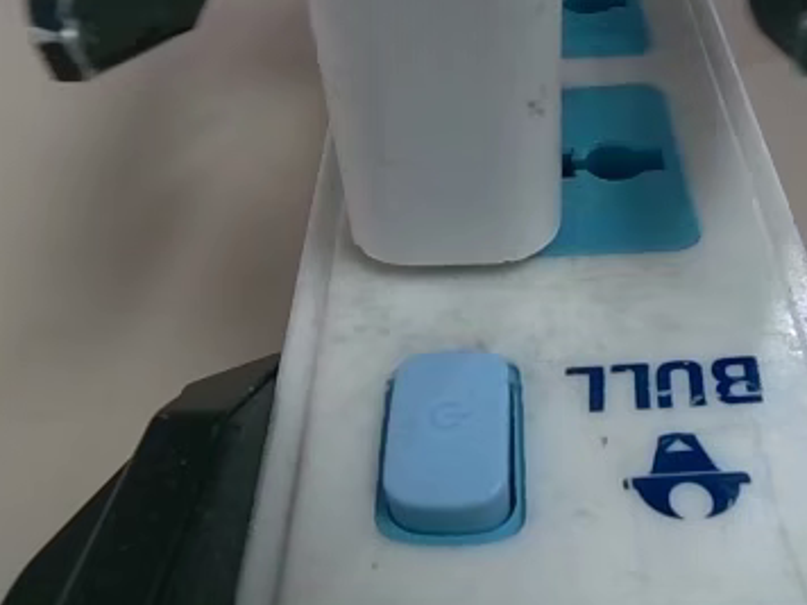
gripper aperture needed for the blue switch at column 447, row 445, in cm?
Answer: About 1.3 centimeters, judging by the image.
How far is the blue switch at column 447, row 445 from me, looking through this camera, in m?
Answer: 0.080 meters from the camera.
